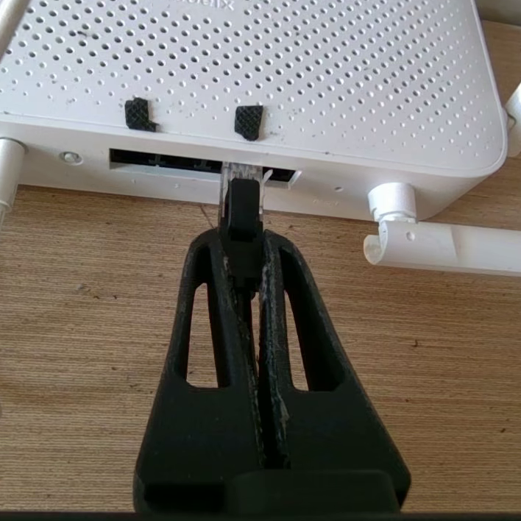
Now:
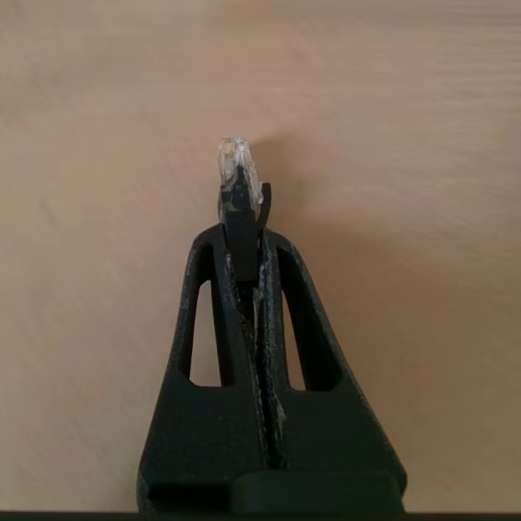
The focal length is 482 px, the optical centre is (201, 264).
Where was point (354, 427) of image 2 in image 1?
on the gripper
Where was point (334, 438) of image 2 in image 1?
on the gripper
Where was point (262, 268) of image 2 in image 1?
on the gripper
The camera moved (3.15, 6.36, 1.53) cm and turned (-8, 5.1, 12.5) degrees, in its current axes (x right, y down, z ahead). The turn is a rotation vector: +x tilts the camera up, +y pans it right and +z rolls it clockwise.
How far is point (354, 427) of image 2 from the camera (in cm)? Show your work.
Same point in image 1: it moves with the camera, so can't triangulate
Depth by eye ≈ 7.5 cm
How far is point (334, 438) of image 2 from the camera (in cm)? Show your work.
Same point in image 1: it moves with the camera, so can't triangulate
Depth by eye ≈ 7.4 cm
